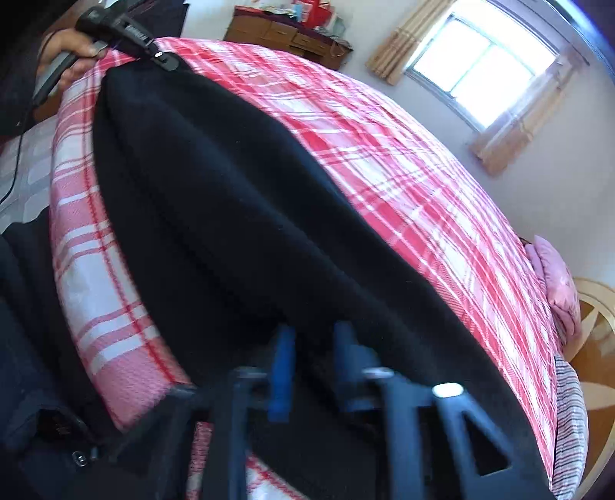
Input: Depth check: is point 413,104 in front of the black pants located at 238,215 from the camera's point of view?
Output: No.
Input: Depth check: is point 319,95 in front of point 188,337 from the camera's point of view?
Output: No.
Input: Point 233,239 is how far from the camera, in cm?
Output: 12.0 centimeters.
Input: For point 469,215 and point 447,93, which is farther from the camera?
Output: Point 447,93.
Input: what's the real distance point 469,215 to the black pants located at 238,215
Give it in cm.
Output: 52.2 centimeters.
